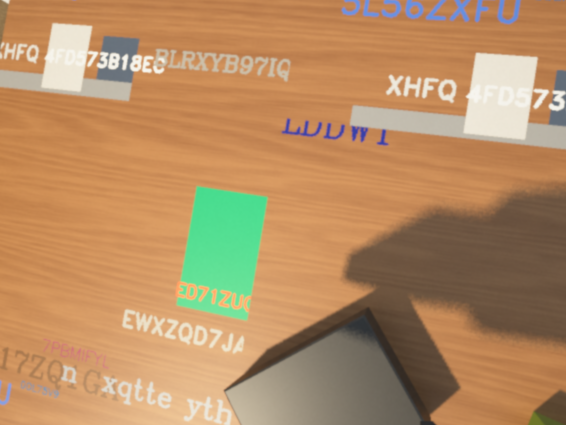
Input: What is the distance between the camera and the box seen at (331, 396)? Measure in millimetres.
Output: 186 millimetres.
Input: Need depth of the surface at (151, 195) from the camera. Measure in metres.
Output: 0.241 metres.
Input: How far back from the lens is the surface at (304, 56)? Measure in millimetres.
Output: 226 millimetres.
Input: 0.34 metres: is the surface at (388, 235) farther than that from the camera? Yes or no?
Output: No.
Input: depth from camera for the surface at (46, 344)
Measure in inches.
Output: 9.8 inches.
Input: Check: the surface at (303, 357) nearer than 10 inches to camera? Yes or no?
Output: Yes.
